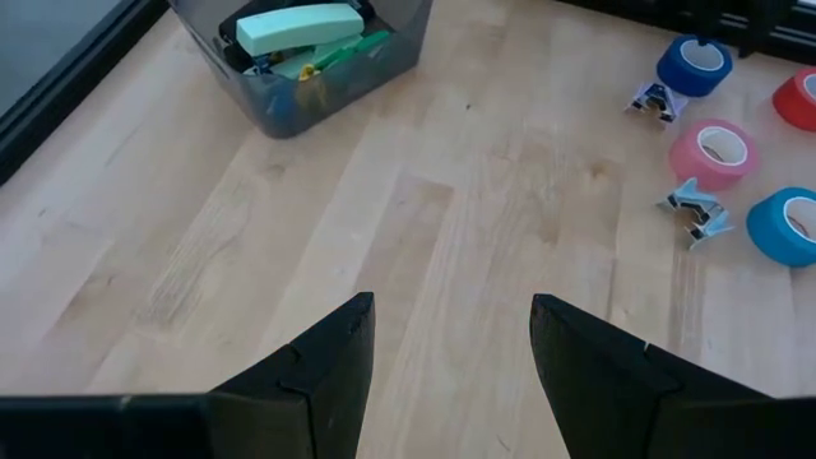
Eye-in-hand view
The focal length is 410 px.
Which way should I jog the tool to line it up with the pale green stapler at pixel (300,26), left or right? left
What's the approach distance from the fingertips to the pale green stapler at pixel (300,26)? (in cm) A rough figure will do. 29 centimeters
